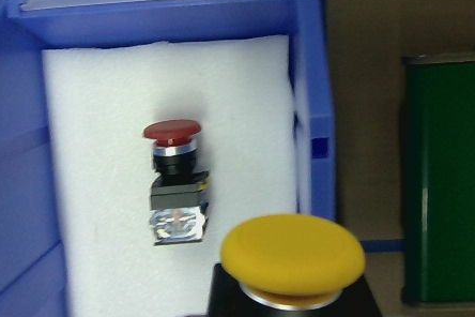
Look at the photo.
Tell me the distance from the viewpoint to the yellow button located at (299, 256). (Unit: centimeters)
13.3 centimeters, roughly.

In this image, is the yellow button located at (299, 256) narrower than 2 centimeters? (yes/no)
no

